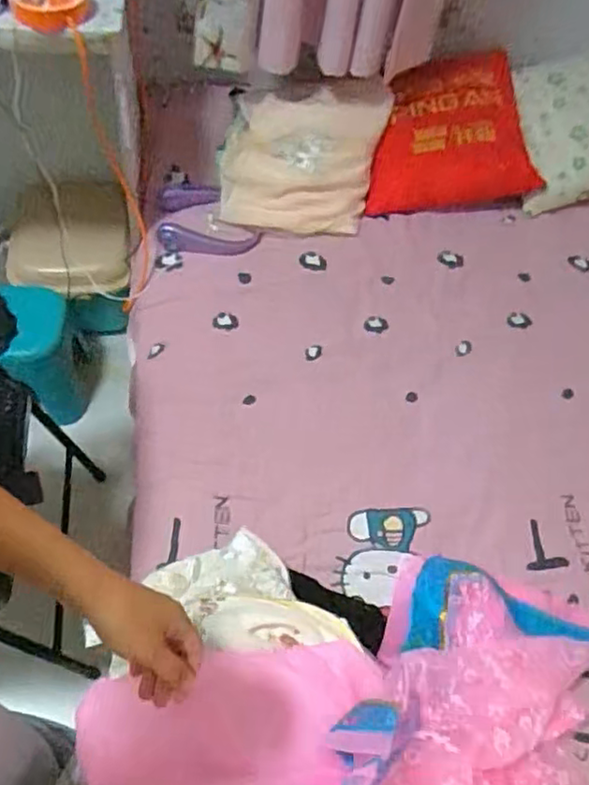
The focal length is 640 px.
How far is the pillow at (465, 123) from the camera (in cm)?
134.4
